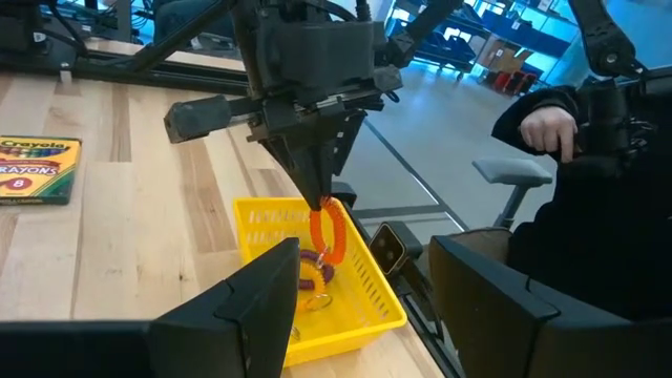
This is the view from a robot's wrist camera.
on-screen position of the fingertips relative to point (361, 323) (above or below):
Above.
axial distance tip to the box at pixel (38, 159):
23.5 cm.
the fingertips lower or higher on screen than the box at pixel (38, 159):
Lower.
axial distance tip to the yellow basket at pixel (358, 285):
17.2 cm.
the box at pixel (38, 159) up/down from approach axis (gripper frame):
Down: 3.0 cm.
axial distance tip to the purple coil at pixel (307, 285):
17.2 cm.
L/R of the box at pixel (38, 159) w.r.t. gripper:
Left.
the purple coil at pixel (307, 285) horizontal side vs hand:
Left.
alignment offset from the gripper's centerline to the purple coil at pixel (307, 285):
Left: 4.0 cm; down: 13.4 cm.
